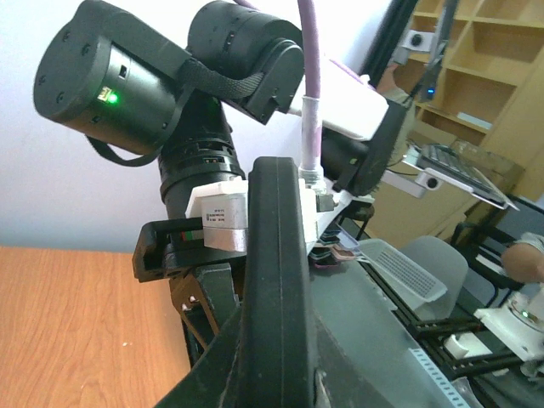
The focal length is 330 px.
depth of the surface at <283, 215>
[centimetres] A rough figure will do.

8 centimetres

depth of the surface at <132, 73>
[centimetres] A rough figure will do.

17 centimetres

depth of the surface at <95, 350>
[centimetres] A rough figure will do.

48 centimetres

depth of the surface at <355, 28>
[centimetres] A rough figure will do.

62 centimetres

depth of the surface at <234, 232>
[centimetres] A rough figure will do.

15 centimetres

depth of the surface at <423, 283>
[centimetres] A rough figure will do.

129 centimetres

